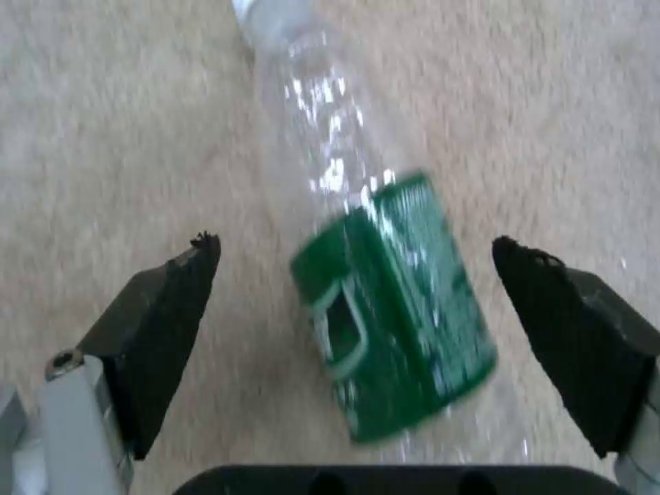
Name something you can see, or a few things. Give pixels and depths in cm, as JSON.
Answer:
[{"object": "bottle", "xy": [386, 295], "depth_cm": 8.9}]

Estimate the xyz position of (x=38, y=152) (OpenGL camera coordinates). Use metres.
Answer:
(-0.105, 0.026, -0.120)

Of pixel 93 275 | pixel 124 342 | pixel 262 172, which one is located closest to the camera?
pixel 124 342

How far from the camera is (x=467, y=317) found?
0.093m

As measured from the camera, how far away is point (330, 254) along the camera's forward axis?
0.095 m

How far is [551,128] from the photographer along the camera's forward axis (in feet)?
0.653

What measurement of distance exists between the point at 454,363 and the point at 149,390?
0.075 m

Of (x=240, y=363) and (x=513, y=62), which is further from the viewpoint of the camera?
(x=513, y=62)

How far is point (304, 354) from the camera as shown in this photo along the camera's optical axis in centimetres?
13.8

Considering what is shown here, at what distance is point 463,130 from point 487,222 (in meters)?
0.039

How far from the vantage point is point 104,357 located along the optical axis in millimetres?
67

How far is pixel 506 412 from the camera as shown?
0.162 meters

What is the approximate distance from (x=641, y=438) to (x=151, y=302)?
0.364 ft

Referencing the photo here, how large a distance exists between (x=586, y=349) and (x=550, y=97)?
6.52 inches

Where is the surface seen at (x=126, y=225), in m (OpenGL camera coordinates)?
(-0.077, 0.006, -0.125)

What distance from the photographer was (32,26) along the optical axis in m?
0.125

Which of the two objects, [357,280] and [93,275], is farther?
[93,275]

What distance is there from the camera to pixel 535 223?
0.185 meters
